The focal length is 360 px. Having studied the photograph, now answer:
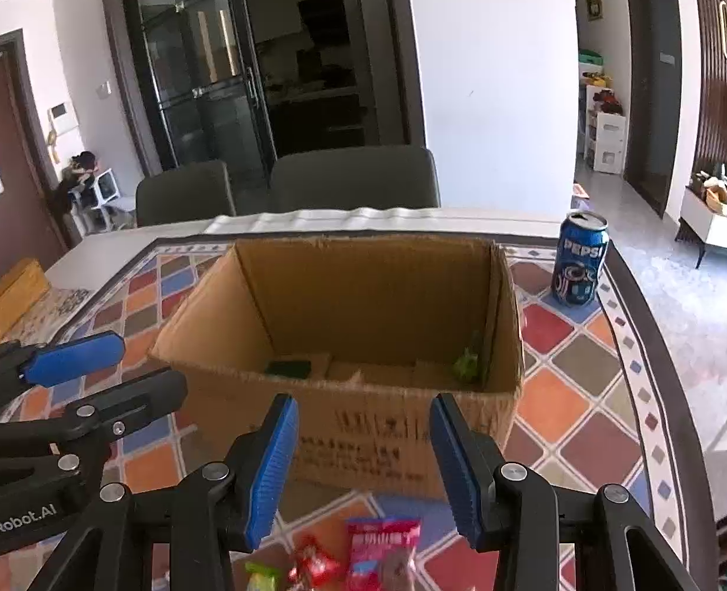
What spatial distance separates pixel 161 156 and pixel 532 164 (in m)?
1.889

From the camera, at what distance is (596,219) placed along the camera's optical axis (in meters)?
0.360

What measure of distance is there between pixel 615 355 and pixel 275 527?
15.06 inches

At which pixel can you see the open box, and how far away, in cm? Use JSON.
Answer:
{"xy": [359, 324], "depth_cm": 33.8}

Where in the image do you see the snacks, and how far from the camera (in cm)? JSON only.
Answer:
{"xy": [353, 588], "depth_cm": 18.8}

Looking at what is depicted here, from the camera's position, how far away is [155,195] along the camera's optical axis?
93.2 centimetres

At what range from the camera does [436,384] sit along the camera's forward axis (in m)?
0.327

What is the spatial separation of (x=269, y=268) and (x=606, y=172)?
142.40 inches

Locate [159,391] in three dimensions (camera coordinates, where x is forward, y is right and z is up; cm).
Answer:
(12.0, -7.9, -3.6)

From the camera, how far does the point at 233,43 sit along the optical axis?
4.247ft

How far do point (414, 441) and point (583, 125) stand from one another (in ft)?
12.652

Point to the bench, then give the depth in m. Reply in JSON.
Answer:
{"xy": [582, 406], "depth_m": 0.291}

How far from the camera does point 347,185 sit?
728 millimetres

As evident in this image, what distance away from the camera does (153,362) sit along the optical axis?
20.8 cm

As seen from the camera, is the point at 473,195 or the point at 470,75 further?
the point at 473,195

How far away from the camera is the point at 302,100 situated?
307.8 cm

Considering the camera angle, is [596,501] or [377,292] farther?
[377,292]

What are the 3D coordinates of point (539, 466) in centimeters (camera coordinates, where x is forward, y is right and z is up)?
(25.5, 14.8, -14.3)

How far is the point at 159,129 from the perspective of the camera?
5.334ft

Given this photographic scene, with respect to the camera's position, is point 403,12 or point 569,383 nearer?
point 569,383
